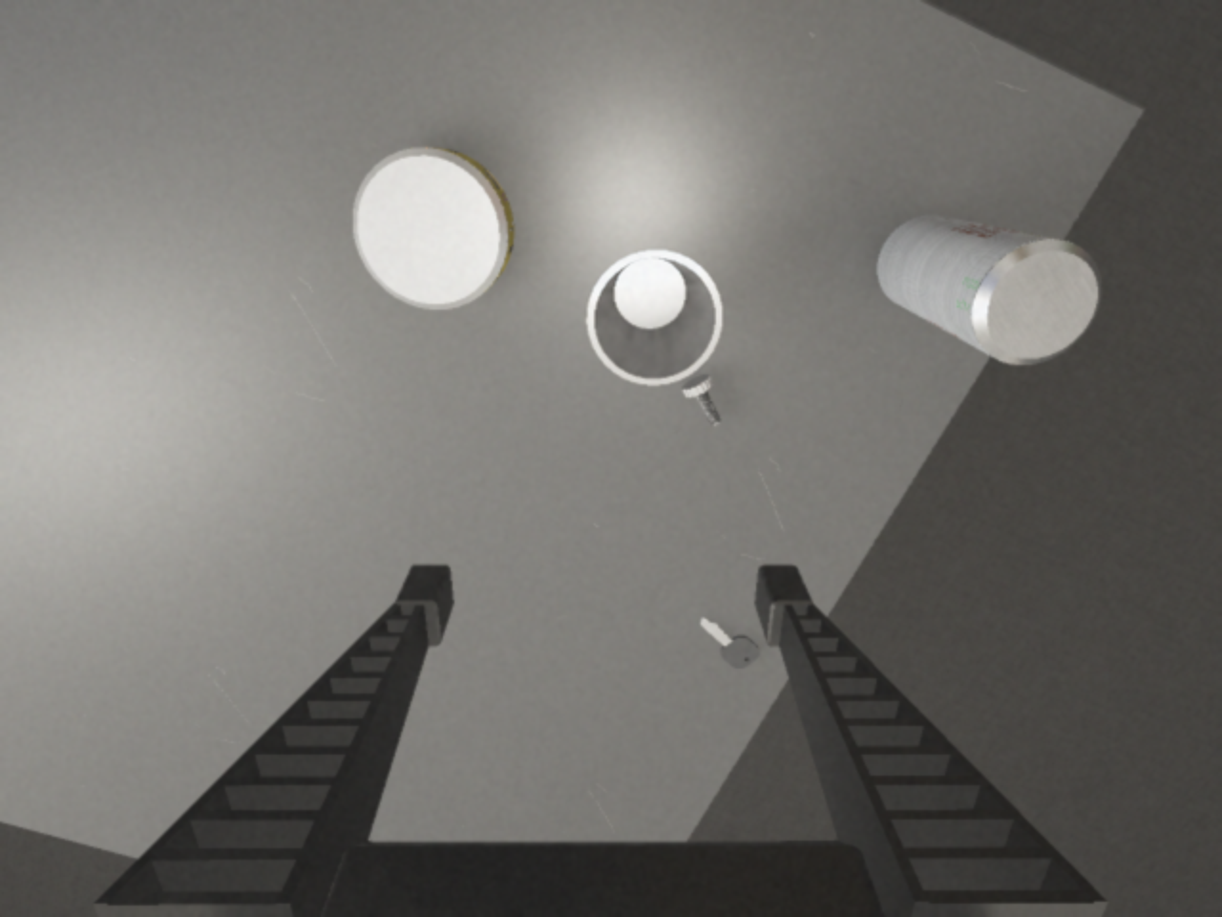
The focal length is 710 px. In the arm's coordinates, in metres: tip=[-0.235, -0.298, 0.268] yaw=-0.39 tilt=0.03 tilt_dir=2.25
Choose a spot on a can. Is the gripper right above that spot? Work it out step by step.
Can: pixel (432, 226)
Going straight down, the gripper lands at: (618, 308)
Error right in the picture ~ -0.100 m
Error up in the picture ~ 0.050 m
Picture right, in the arm's axes = (cos(yaw), sin(yaw)) = (cos(-0.39), sin(-0.39)) = (0.925, -0.380)
Picture up, in the arm's axes = (-sin(yaw), cos(yaw)) = (0.380, 0.925)
Move = error right * picture right + error up * picture up = -0.100 * (0.925, -0.380) + 0.050 * (0.380, 0.925) = (-0.074, 0.084) m
Target = tip + move = (-0.235, -0.298) + (-0.074, 0.084) = (-0.309, -0.214) m
Length of the move = sqrt((-0.074)**2 + 0.084**2) = 0.112 m
Lined up (within 0.02 m)? 0.112 >= 0.02, so no
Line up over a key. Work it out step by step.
Key: pixel (734, 646)
Going straight down, the gripper lands at: (618, 308)
Error right in the picture ~ 0.090 m
Error up in the picture ~ -0.251 m
Picture right, in the arm's axes = (cos(yaw), sin(yaw)) = (cos(-0.39), sin(-0.39)) = (0.925, -0.380)
Picture up, in the arm's axes = (-sin(yaw), cos(yaw)) = (0.380, 0.925)
Move = error right * picture right + error up * picture up = 0.090 * (0.925, -0.380) + (-0.251) * (0.380, 0.925) = (-0.012, -0.266) m
Target = tip + move = (-0.235, -0.298) + (-0.012, -0.266) = (-0.247, -0.564) m
Length of the move = sqrt((-0.012)**2 + (-0.266)**2) = 0.266 m
Lined up before moving (within 0.02 m)? 0.266 >= 0.02, so no
